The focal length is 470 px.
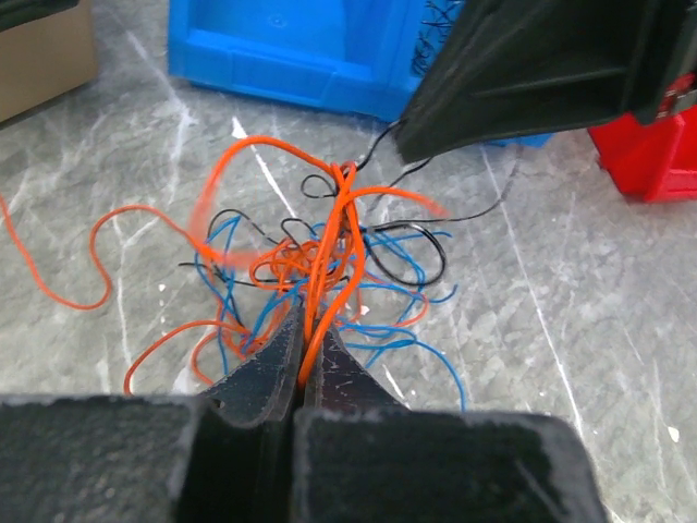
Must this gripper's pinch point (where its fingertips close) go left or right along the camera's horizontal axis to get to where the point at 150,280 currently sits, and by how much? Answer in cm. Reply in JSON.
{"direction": "left", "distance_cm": 10.8}

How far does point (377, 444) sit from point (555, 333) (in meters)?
0.36

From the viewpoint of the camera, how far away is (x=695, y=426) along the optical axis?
0.35m

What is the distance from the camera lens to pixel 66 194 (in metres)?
0.29

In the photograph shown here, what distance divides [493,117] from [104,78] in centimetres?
29.3

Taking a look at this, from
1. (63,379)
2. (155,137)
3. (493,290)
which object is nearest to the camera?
(63,379)

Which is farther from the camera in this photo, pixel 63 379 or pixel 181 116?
pixel 181 116

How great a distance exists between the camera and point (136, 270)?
10.98 inches

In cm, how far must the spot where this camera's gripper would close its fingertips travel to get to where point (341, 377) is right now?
6.0

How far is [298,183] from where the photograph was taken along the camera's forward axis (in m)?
0.34

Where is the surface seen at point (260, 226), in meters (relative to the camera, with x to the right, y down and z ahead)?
(-0.060, -0.024, 0.319)

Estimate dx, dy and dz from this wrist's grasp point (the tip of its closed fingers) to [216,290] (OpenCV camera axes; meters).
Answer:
(-0.070, -0.001, 0.138)

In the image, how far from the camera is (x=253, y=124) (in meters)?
0.36

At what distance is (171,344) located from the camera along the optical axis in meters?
0.27

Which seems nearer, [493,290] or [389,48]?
[389,48]

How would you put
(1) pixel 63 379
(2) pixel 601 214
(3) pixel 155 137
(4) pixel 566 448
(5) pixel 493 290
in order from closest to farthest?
(4) pixel 566 448, (1) pixel 63 379, (3) pixel 155 137, (5) pixel 493 290, (2) pixel 601 214

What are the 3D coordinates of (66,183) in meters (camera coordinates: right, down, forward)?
(-0.179, -0.049, 0.290)

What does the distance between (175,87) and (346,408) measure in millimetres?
342

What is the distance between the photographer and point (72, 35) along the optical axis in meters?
0.28

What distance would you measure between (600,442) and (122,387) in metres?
0.31

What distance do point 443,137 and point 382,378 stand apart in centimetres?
17.0

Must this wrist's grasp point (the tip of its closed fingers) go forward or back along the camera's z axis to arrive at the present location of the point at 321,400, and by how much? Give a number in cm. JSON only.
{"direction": "back", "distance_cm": 7.0}

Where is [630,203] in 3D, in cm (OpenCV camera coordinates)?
(26.5, -5.5, 44.9)

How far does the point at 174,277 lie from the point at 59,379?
0.08 metres

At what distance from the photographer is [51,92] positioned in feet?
0.97

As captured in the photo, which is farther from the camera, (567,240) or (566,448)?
(567,240)

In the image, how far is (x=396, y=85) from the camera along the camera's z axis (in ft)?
1.12
